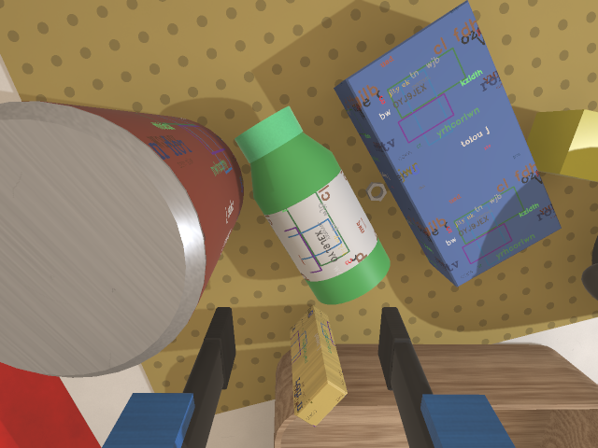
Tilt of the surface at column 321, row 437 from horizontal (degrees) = 0°
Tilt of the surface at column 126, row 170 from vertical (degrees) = 90°
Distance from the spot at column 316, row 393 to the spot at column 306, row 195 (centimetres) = 9 centimeters
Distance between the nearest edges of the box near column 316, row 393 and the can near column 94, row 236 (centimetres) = 7 centimeters
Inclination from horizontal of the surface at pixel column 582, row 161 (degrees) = 0°
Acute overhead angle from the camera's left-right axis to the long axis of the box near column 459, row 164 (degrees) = 58°
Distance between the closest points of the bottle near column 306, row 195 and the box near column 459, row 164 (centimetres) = 2 centimeters
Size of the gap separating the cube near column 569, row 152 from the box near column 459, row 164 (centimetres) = 1 centimeter
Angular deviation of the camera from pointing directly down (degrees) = 16°
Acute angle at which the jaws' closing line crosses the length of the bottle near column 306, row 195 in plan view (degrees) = 61°
